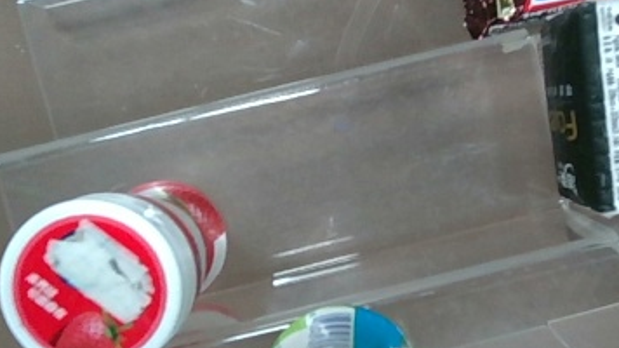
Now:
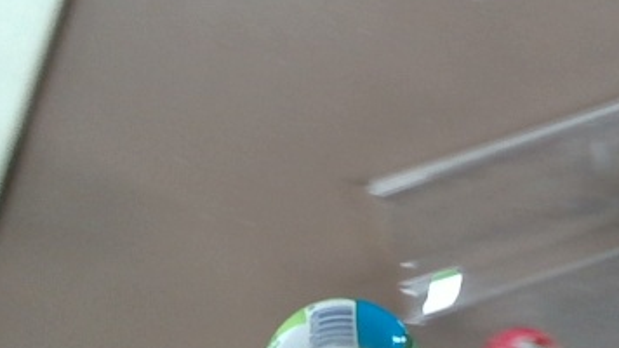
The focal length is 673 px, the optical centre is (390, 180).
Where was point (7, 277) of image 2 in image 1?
out of view
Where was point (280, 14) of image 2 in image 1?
out of view
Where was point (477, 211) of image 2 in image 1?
[184, 51]
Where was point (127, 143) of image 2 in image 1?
out of view
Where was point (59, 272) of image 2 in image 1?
out of view
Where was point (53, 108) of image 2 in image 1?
out of view
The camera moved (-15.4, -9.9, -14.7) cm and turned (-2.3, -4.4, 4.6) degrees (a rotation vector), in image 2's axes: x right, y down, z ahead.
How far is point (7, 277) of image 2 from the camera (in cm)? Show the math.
In image 1: out of view, so can't triangulate
Depth by eye ≈ 52.0 cm
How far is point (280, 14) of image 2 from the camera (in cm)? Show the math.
In image 1: out of view, so can't triangulate
Depth by eye ≈ 49.4 cm
